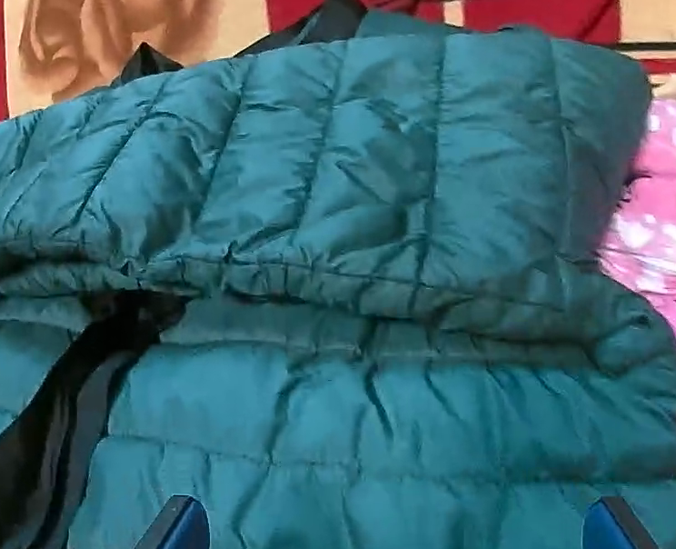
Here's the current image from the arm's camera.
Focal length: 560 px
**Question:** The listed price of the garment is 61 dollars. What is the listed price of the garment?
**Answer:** The listed price of the garment is 61 dollars.

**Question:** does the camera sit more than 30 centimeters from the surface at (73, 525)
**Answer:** Nope.

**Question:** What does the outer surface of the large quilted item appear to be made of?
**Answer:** It appears to be made of a smooth, slightly shiny synthetic fabric.

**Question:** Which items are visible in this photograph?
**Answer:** The photograph shows a teal quilted puffy item with black straps or trim, a pink patterned fabric, a red and beige patterned cloth beneath, and two blue gripper tips.

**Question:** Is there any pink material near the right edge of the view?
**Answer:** Yes, pink material with a white pattern is visible near the right edge.

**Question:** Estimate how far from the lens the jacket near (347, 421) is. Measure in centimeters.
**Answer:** 16.8 centimeters.

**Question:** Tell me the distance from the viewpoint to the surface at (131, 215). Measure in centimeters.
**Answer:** 21.1 centimeters.

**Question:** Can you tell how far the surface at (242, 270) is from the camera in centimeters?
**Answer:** 19.9 centimeters.

